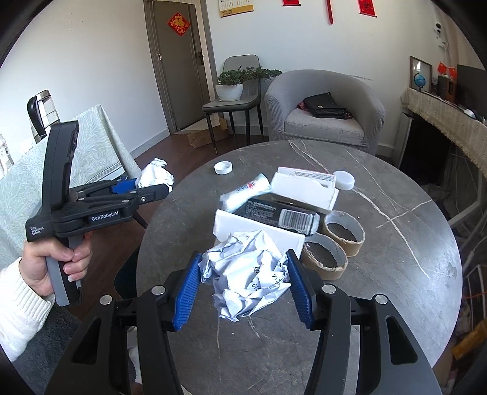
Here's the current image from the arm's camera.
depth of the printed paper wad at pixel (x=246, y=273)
It's about 94 mm away.
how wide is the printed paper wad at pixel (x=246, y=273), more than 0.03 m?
yes
